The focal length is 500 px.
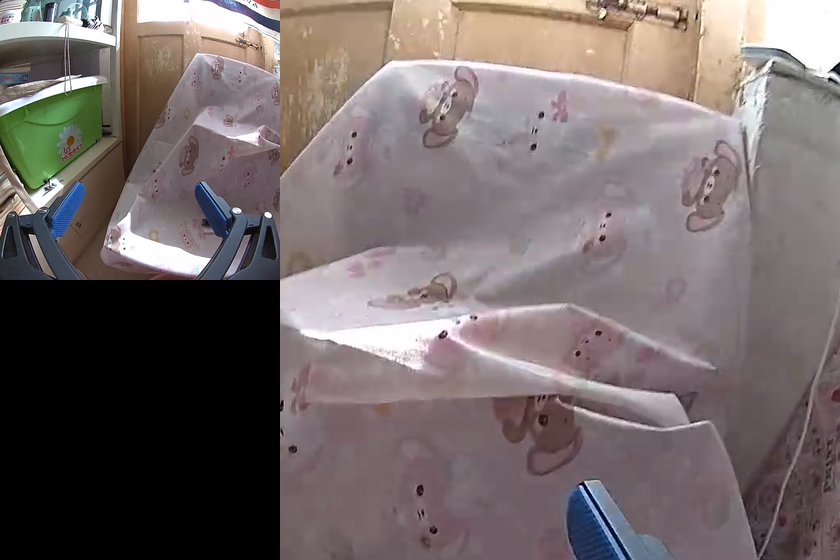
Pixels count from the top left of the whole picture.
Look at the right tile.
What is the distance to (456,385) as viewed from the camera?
0.26 meters

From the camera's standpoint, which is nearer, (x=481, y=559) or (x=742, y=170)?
(x=481, y=559)

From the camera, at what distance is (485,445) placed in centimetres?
26.5

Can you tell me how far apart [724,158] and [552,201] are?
17.2cm

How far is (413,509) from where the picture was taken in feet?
0.90

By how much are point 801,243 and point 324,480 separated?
449mm

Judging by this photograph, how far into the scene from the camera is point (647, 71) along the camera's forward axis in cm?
57.5

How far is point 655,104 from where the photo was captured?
0.46 metres

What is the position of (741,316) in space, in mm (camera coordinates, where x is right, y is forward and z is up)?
(154, 394, -25)

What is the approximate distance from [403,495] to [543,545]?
3.76 inches

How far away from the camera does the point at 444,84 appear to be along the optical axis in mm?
481

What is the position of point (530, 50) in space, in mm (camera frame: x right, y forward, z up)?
(-20, 593, 296)

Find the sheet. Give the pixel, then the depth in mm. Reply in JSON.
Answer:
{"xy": [458, 456], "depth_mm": 269}

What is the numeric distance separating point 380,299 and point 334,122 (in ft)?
0.72

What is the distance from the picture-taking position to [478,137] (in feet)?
1.56

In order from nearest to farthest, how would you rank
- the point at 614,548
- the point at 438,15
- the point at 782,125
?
1. the point at 614,548
2. the point at 782,125
3. the point at 438,15

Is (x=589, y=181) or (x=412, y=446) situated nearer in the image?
(x=412, y=446)

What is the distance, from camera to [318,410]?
0.26 m
